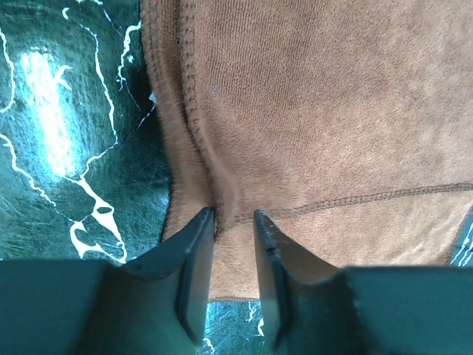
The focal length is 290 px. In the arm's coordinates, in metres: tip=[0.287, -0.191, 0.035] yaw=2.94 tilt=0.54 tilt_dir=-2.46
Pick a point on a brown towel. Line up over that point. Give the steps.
Brown towel: at (321, 114)
Where the gripper would land: (225, 203)
Error right in the picture ≈ 0.059 m
Error up in the picture ≈ 0.046 m
Picture right, in the arm's axes = (cos(yaw), sin(yaw)) = (cos(2.94), sin(2.94)) = (-0.980, 0.200)
Picture up, in the arm's axes = (-sin(yaw), cos(yaw)) = (-0.200, -0.980)
Move = error right * picture right + error up * picture up = 0.059 * (-0.980, 0.200) + 0.046 * (-0.200, -0.980) = (-0.067, -0.033) m
Target = tip + move = (0.287, -0.191) + (-0.067, -0.033) = (0.220, -0.224) m
Distance to move = sqrt((-0.067)^2 + (-0.033)^2) = 0.075 m
Lined up to begin with (within 0.02 m)? 0.075 >= 0.02, so no
